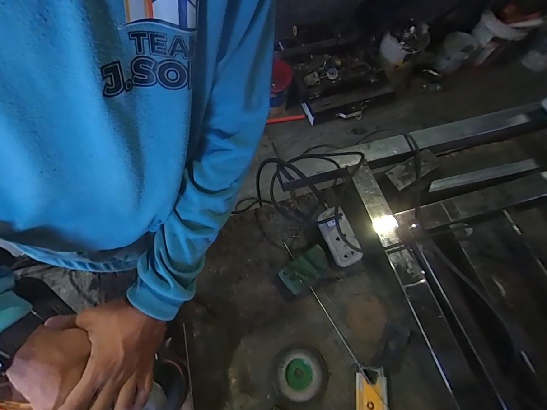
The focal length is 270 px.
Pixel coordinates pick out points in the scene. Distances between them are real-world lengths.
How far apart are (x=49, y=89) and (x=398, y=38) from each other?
206.1cm

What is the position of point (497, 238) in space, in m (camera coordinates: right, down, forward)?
(0.471, 0.070, 0.566)

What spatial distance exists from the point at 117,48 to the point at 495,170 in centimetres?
69.1

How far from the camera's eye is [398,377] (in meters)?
0.492

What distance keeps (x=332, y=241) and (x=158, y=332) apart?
350mm

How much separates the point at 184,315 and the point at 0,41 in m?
0.486

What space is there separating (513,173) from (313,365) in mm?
553

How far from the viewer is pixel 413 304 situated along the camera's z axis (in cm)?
47.5

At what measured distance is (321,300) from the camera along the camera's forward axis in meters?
0.541

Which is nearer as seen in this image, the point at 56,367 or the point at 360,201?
the point at 56,367

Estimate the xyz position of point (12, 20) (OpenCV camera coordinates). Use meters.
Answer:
(-0.132, -0.093, 0.136)

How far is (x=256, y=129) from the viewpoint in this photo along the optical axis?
1.039ft

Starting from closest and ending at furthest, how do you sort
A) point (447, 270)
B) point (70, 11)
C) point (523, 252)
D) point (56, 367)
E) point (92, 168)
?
point (70, 11) < point (92, 168) < point (56, 367) < point (447, 270) < point (523, 252)

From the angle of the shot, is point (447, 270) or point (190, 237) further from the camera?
point (447, 270)

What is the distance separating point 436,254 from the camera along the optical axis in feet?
1.613

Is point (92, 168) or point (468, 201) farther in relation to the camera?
point (468, 201)

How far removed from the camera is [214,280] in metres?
0.549

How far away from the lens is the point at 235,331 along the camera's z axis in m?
0.511

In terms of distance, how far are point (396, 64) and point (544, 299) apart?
182.4cm

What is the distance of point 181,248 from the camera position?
33.1 cm

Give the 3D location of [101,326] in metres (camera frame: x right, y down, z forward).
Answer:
(-0.204, 0.145, 0.319)

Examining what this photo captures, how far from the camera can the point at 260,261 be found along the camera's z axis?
569mm

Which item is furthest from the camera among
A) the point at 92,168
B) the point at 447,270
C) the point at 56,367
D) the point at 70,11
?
the point at 447,270
